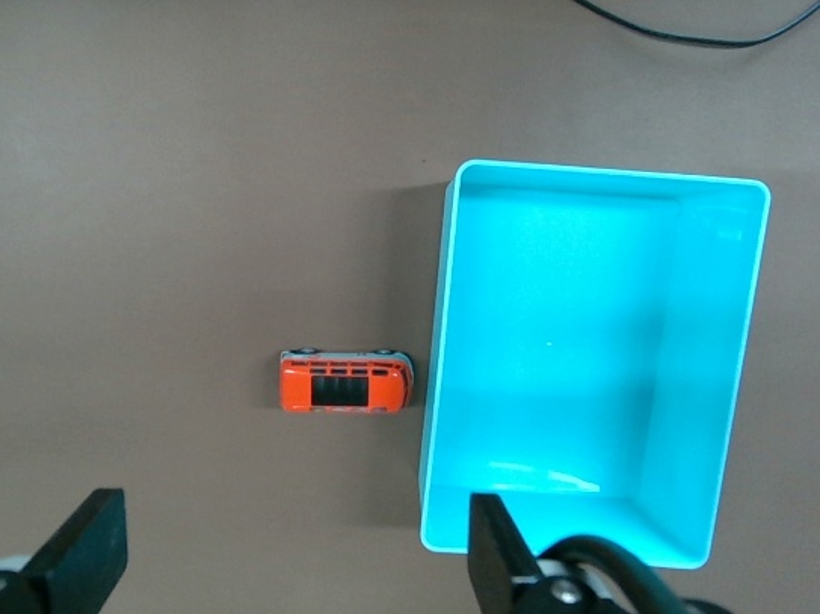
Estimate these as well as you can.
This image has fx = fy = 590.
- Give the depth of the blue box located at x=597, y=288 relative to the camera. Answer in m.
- About 0.547 m.
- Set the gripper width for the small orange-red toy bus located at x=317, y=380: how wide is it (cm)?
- Somewhere near 5.0 cm.
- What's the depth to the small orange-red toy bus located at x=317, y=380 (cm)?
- Roughly 50.9 cm from the viewpoint.
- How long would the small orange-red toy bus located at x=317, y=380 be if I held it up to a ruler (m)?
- Probably 0.118 m.
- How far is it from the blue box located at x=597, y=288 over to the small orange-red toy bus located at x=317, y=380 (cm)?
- Around 27.6 cm.
